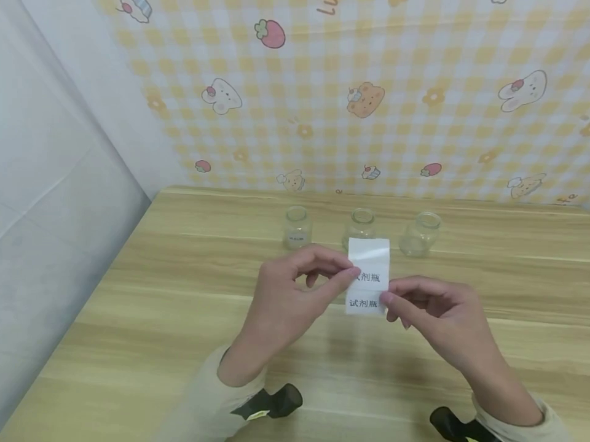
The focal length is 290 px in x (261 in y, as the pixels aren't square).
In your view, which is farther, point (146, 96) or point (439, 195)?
point (439, 195)

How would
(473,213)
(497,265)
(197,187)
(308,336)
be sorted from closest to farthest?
(308,336) → (497,265) → (473,213) → (197,187)

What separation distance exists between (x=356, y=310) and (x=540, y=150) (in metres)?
0.53

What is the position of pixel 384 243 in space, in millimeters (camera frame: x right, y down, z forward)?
(94, 26, 299)

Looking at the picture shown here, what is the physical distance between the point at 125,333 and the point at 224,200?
360 mm

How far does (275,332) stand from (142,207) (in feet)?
1.94

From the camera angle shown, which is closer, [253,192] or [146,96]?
[146,96]

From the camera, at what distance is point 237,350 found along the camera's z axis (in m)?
0.27

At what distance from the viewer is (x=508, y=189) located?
0.61 meters

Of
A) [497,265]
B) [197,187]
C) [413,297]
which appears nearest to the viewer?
[413,297]

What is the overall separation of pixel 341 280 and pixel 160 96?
0.51m

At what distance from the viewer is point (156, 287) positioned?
1.764ft

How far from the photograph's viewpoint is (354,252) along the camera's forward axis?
11.86 inches

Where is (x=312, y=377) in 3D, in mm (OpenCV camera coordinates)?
(26, 257, 424)

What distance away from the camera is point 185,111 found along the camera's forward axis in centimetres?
55.6

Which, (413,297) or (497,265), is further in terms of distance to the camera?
(497,265)

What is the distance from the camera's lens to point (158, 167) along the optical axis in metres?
0.67

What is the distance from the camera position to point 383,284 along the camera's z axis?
28.9cm

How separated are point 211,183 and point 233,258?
0.791ft

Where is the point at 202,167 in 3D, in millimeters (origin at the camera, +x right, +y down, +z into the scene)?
(-217, -138, 674)

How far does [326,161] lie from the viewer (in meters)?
0.61

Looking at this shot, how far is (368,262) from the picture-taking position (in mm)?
295

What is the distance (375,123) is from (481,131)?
0.19m
